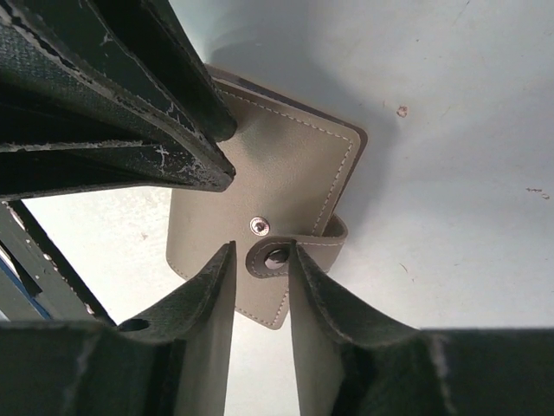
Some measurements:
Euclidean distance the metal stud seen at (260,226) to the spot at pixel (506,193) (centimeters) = 9.7
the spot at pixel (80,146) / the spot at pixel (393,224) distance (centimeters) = 12.7
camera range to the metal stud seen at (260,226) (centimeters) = 16.1
